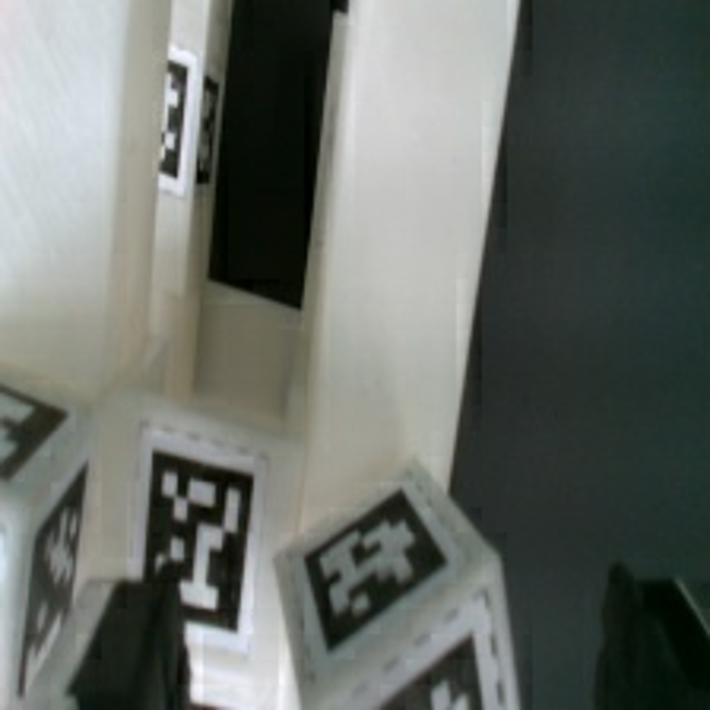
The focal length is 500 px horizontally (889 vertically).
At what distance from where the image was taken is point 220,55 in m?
0.180

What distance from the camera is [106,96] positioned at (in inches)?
3.59

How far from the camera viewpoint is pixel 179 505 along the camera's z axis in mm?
104

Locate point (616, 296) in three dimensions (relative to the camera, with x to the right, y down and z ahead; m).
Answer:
(0.110, -0.013, 0.215)

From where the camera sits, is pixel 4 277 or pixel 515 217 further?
pixel 515 217

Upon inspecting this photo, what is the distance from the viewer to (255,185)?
19.3cm

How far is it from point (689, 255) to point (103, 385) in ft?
0.746

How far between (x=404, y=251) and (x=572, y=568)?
165mm

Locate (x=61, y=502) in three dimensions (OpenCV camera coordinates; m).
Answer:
(-0.051, 0.015, 0.086)

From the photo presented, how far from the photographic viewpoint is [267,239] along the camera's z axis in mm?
195

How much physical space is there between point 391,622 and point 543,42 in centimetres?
16.9

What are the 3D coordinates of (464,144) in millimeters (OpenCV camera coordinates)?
(21, -24, 103)

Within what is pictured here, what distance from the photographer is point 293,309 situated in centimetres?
19.9

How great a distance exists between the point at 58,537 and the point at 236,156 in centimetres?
12.1

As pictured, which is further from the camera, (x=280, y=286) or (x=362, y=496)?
(x=280, y=286)

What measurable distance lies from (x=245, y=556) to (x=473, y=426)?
0.129m

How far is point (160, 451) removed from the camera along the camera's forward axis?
0.102 m

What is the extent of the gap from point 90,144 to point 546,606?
0.209 m

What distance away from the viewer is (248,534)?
107 millimetres

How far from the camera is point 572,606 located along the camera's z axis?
22.9cm

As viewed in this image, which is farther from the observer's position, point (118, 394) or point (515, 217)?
point (515, 217)
